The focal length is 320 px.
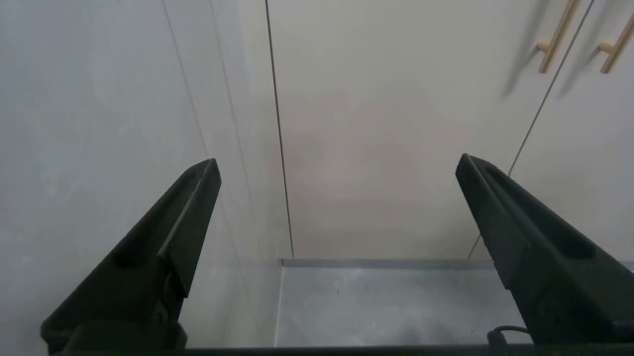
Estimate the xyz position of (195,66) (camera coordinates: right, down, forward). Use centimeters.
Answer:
(-9.4, -8.9, 24.9)

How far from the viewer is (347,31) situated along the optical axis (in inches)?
15.62

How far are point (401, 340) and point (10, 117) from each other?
2.509 ft

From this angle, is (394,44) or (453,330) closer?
(394,44)

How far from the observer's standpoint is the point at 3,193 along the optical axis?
0.107 m

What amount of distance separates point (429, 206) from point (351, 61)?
0.322 m

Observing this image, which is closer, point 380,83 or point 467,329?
point 380,83

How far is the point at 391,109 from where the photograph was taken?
47.2 cm

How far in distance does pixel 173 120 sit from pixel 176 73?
0.032 metres

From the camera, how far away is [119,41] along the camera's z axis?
0.160m

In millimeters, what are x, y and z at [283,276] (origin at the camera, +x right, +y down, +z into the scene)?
(-83, 236, 799)

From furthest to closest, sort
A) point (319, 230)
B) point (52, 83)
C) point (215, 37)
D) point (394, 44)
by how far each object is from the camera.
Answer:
point (319, 230)
point (394, 44)
point (215, 37)
point (52, 83)

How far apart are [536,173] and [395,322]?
42.8 centimetres

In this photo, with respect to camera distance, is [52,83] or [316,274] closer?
[52,83]

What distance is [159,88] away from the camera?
7.86 inches

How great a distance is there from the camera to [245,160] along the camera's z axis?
402mm

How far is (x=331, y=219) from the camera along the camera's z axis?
62.3 cm

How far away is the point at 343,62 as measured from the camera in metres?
0.423

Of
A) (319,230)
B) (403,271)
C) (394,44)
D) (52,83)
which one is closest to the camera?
(52,83)

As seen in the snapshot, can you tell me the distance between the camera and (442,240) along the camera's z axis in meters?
0.681

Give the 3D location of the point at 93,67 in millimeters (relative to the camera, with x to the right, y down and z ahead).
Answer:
(-101, -51, 143)

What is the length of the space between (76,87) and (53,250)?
2.69 inches

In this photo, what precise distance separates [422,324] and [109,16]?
780mm
